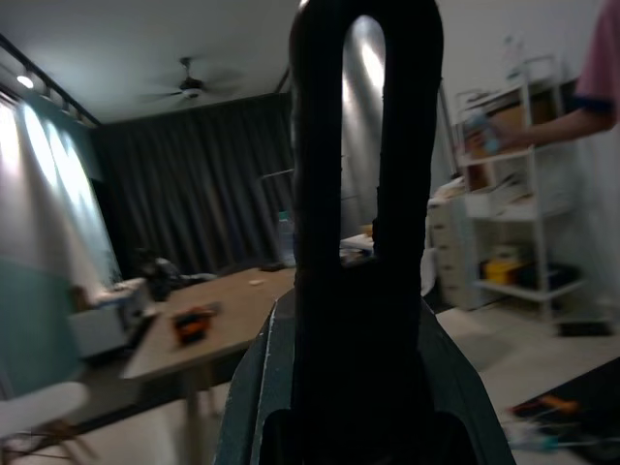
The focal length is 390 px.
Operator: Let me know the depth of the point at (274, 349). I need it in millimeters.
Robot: 74 millimeters
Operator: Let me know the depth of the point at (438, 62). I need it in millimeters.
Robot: 66 millimeters
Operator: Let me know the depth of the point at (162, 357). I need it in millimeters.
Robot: 1056 millimeters
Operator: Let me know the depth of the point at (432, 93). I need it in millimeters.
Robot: 66 millimeters
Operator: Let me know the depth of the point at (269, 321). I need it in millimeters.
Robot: 80 millimeters
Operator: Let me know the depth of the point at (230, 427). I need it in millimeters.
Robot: 64 millimeters
